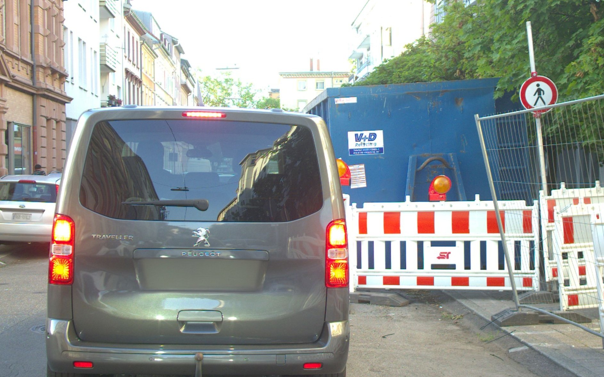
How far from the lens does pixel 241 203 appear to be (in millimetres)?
6497

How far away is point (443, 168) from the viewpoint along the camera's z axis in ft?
45.4

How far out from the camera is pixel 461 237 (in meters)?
12.3

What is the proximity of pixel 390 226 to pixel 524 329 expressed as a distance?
2761 millimetres

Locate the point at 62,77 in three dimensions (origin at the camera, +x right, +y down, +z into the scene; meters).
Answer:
(-8.21, -3.77, 37.58)

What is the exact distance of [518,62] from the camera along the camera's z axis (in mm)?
14821

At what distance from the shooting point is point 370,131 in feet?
45.2

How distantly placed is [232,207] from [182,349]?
863 millimetres

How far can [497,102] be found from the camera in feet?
45.8

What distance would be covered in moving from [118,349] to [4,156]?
2506 cm

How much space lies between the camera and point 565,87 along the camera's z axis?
11884 millimetres

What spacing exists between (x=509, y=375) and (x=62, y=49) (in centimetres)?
3157

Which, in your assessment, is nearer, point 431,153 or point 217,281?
point 217,281

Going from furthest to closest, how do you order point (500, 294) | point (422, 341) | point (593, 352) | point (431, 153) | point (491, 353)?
1. point (431, 153)
2. point (500, 294)
3. point (422, 341)
4. point (491, 353)
5. point (593, 352)

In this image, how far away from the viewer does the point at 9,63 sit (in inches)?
1172

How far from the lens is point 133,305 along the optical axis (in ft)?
20.7

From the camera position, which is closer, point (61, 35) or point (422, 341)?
point (422, 341)

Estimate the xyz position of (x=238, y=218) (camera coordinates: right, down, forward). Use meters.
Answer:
(-0.36, 0.17, 6.27)

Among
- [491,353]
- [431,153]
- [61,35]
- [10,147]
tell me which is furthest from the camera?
[61,35]

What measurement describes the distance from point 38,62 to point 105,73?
52.9 ft

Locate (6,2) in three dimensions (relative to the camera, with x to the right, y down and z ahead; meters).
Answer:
(-8.11, -5.07, 30.05)

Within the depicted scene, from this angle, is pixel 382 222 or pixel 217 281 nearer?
pixel 217 281

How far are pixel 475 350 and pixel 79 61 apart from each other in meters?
35.4
